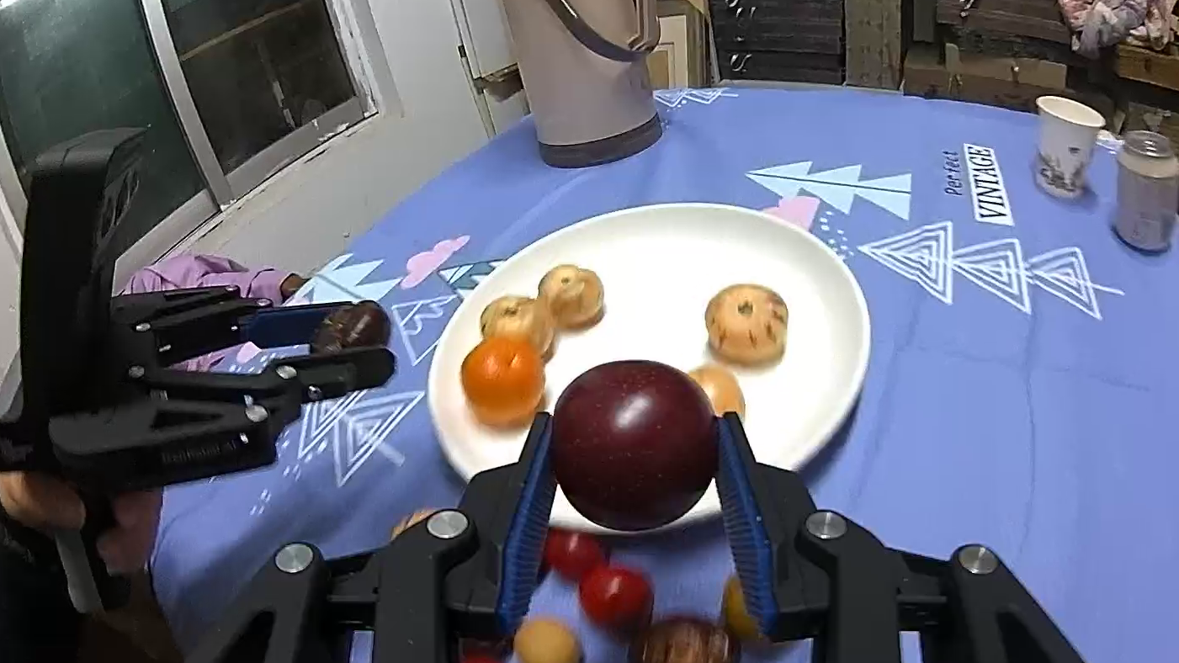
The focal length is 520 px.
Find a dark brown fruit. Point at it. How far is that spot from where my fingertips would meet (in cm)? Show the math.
Where the fingertips would meet: at (638, 442), depth ≈ 12.9 cm
Dark brown fruit: at (634, 427), depth ≈ 10.6 cm
Ahead = object depth - fingertip depth = 10.6 - 12.9 = -2.3 cm
Right of the fingertips ≈ -0.1 cm
Down from the fingertips ≈ -1.0 cm
Distance = √(ahead² + right² + down²) = √((-2.3)² + (-0.1)² + (-1.0)²) = 2.5 cm
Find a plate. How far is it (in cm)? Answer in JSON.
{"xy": [663, 260], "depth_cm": 37.8}
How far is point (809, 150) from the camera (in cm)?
50.8
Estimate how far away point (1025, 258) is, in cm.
31.1
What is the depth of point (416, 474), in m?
0.28
